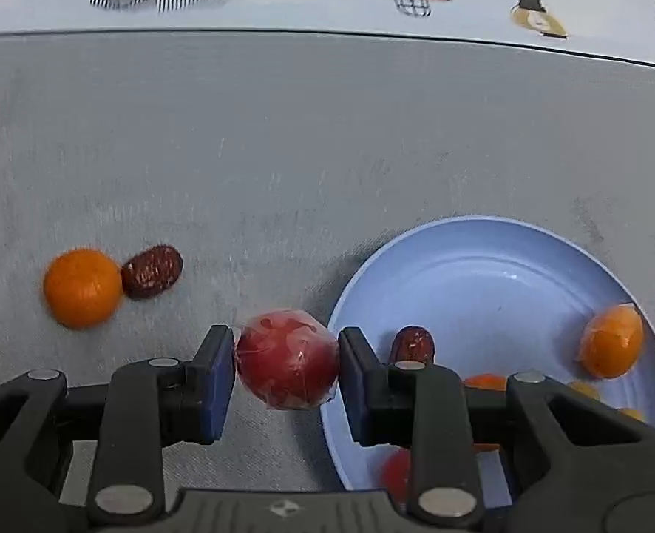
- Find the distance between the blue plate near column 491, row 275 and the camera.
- 30.2 cm.
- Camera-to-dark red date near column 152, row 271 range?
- 25.5 cm.
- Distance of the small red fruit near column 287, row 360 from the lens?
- 14.4 cm.
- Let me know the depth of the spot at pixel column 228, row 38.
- 38.2 cm.
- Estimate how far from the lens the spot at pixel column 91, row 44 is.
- 35.1 cm.
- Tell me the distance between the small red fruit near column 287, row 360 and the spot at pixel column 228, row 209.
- 17.3 cm.
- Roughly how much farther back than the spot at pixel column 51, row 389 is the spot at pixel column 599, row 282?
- 20.8 cm.
